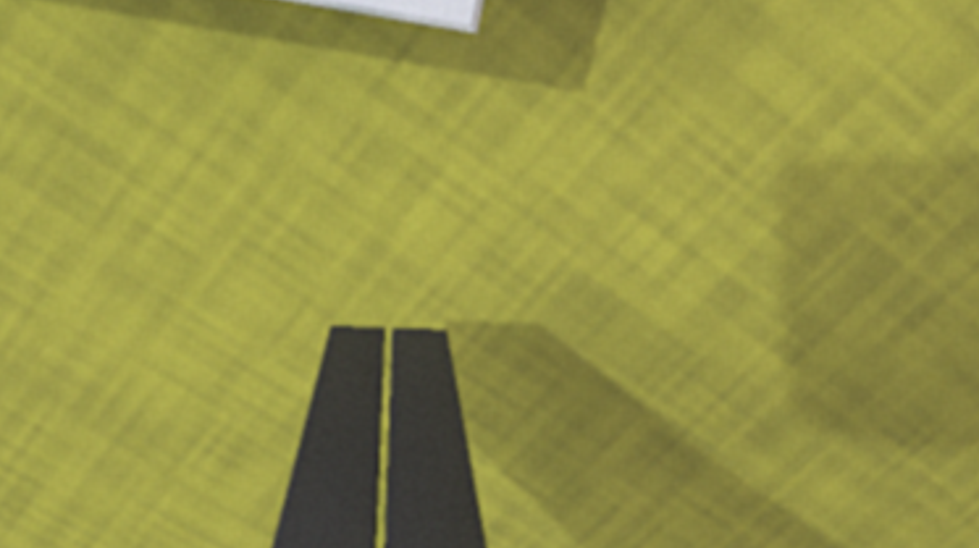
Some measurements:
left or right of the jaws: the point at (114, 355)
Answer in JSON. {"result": "left"}
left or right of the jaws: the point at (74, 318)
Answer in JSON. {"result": "left"}
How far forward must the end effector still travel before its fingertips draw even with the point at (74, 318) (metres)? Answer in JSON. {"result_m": 0.022}
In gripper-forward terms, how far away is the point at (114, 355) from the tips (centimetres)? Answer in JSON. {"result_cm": 2.2}
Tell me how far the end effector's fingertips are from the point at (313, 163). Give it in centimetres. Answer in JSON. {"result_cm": 3.0}
